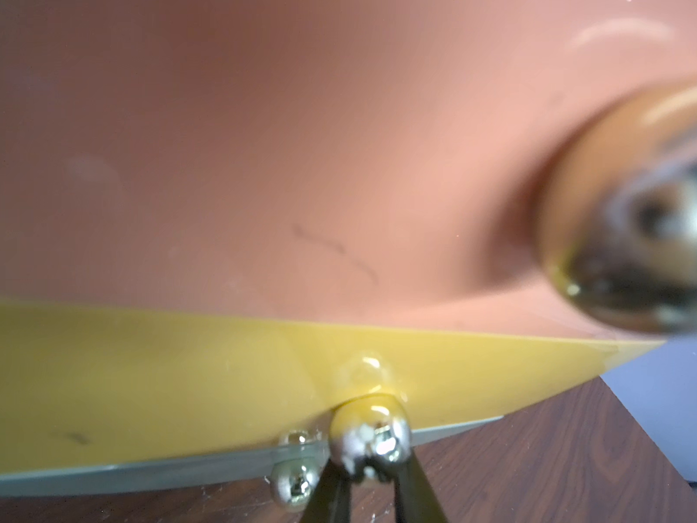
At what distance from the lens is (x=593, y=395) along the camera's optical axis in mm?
339

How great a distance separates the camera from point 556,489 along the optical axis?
24.2 centimetres

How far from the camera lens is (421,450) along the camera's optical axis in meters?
0.218

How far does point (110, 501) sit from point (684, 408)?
23.39 inches

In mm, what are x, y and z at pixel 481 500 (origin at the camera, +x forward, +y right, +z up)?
(211, 105, -176)

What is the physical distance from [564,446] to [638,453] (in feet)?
0.448

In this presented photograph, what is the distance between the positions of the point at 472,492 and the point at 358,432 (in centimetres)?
21.3

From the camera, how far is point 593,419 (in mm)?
314

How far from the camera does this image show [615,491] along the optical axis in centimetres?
26.7

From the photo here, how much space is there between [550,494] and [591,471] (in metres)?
0.076

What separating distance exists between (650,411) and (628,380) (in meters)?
0.044

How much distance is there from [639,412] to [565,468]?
0.772ft

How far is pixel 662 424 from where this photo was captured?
0.358 meters

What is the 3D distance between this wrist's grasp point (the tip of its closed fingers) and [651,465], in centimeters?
44.8

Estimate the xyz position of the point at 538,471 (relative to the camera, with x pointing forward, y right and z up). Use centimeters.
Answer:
(24.6, 17.6, -18.1)

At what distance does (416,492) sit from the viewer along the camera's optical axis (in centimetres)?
6.6

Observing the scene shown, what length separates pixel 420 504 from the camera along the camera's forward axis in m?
0.063

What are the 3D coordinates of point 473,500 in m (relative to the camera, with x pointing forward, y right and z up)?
(0.210, 0.098, -0.173)

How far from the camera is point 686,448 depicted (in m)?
0.341
